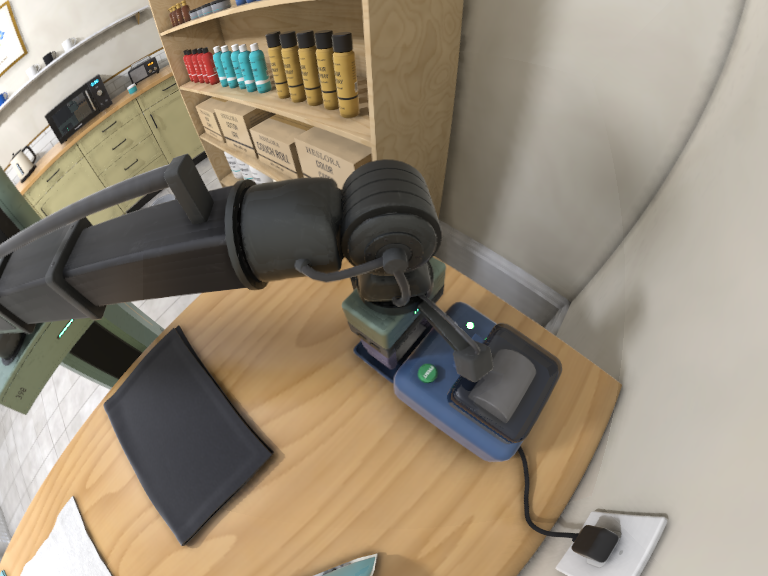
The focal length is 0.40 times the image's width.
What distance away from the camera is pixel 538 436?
0.313 metres

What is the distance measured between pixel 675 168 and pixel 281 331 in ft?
3.029

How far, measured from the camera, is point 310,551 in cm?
25.0

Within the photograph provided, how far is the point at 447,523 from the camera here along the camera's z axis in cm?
26.7

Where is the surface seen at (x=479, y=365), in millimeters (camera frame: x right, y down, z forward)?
(75, 61, 229)

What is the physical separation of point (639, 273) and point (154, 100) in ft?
9.074

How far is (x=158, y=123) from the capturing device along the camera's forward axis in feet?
5.375

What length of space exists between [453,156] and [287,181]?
0.961 meters

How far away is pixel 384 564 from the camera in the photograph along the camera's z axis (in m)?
0.242

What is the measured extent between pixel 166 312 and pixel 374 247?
5.707 ft

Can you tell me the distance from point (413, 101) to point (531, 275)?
2.692ft

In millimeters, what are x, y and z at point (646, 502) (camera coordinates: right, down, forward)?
(228, 186, 149)

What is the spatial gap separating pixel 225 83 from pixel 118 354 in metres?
1.157

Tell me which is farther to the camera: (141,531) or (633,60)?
(633,60)

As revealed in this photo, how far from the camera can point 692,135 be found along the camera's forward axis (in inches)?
15.33

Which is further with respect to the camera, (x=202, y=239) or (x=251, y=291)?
(x=251, y=291)

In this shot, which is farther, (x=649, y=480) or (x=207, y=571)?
(x=207, y=571)

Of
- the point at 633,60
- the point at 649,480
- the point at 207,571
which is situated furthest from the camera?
the point at 633,60

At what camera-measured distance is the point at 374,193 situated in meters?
0.182

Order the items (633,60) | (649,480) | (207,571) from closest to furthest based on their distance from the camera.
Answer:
(649,480)
(207,571)
(633,60)

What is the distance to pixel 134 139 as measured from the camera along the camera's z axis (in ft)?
5.077

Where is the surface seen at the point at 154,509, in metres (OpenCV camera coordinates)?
(-0.312, 0.301, 0.256)

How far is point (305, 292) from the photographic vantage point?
0.431m
